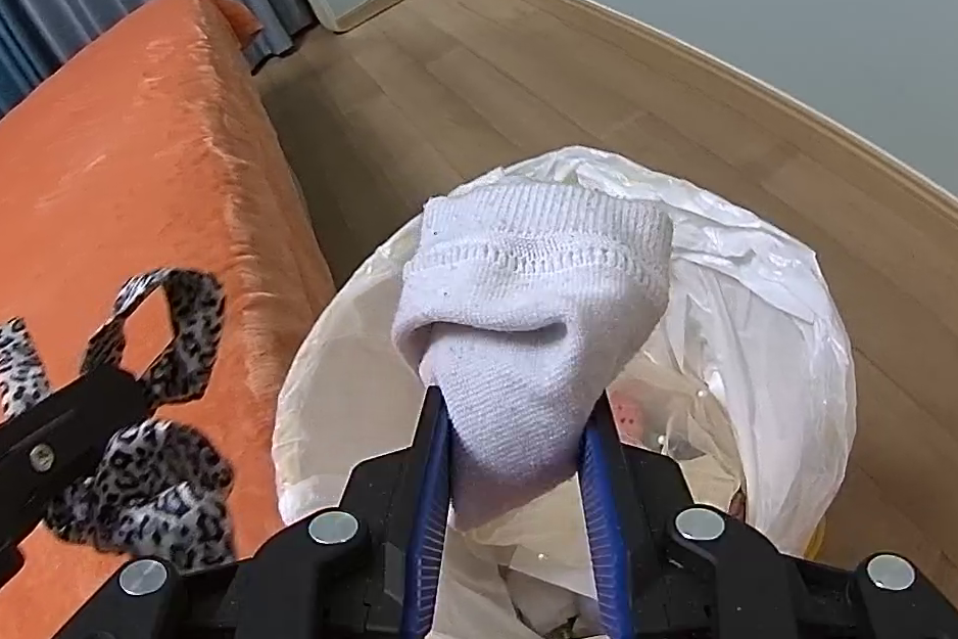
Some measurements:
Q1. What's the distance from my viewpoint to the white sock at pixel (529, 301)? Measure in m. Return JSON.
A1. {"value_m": 0.107}

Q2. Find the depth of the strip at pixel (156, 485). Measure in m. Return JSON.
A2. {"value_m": 0.113}

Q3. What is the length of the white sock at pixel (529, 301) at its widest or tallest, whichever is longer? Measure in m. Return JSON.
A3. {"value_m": 0.066}

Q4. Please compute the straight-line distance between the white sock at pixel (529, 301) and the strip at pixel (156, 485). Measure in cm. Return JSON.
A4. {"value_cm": 8.9}

